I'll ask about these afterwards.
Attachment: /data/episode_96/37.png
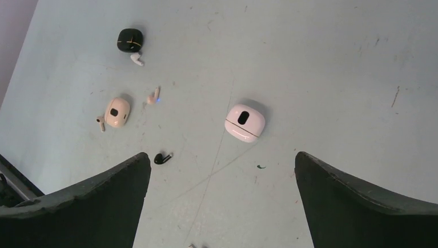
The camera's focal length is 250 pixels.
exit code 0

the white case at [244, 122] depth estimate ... 33 cm.
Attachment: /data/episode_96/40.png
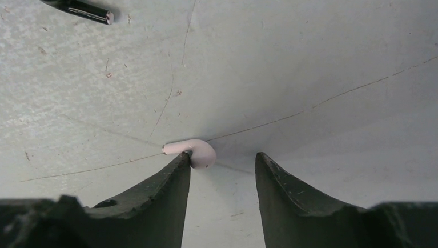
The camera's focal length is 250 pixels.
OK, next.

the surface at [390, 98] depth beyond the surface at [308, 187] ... 4 cm.
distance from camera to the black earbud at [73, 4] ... 11 cm.
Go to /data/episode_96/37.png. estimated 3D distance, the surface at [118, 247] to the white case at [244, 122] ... 24 cm.
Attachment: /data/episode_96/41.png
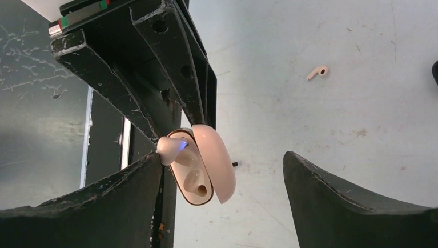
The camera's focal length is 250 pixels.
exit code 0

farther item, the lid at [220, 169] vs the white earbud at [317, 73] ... The white earbud.
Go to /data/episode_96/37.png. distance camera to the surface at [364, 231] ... 7 cm.
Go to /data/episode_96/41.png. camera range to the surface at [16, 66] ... 44 cm.
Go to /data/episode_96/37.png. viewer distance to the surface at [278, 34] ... 35 cm.
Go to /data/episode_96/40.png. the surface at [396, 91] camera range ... 12 cm.
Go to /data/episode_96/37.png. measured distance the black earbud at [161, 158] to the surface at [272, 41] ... 25 cm.
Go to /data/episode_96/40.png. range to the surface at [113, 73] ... 13 cm.
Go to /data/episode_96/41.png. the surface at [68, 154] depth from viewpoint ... 41 cm.
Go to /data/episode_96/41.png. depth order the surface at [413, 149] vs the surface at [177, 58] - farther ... The surface at [413, 149].
